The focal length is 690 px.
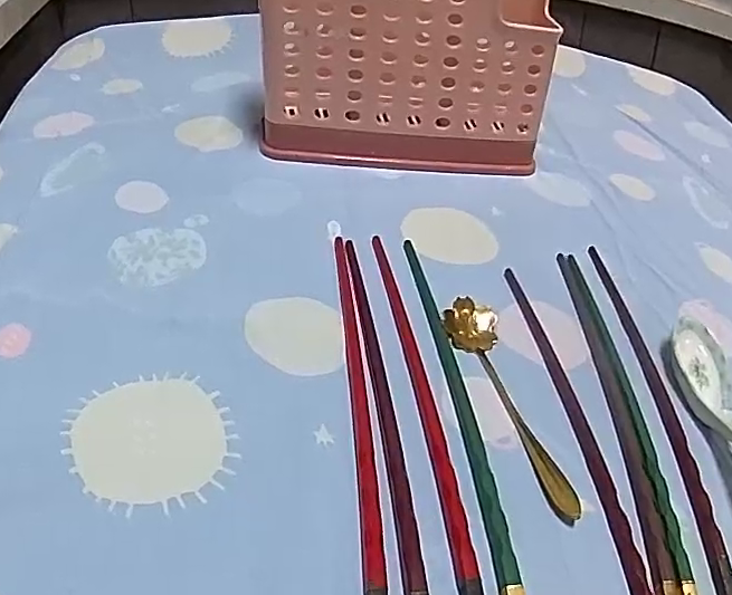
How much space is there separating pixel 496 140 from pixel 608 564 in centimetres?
28.6

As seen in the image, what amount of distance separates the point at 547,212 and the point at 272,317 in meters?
0.201

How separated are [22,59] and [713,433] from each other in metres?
0.680

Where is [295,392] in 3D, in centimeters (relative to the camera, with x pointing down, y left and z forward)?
(3.9, 2.9, 28.4)

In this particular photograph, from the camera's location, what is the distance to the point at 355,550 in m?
0.230

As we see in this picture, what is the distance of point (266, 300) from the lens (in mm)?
325

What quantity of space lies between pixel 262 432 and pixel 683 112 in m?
0.569

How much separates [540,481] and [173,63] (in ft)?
1.511

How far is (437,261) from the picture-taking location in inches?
14.38

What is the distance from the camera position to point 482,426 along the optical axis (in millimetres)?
283

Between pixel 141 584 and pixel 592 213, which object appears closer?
pixel 141 584

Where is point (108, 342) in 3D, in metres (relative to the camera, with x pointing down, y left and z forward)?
(0.018, 0.114, 0.291)

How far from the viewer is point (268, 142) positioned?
436mm

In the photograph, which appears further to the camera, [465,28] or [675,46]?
[675,46]

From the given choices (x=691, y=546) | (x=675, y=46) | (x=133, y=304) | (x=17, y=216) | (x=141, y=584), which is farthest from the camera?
(x=675, y=46)

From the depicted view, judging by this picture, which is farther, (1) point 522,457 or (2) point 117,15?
(2) point 117,15

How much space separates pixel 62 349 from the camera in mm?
284

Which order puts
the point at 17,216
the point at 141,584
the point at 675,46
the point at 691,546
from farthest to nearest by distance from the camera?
the point at 675,46, the point at 17,216, the point at 691,546, the point at 141,584

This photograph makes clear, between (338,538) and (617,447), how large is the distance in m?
0.134

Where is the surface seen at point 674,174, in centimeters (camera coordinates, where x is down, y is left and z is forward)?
(-10.7, -24.8, 50.5)

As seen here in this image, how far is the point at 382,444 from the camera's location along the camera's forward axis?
10.57 inches

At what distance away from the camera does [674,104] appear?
24.80 inches

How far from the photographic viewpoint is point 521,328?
334 millimetres
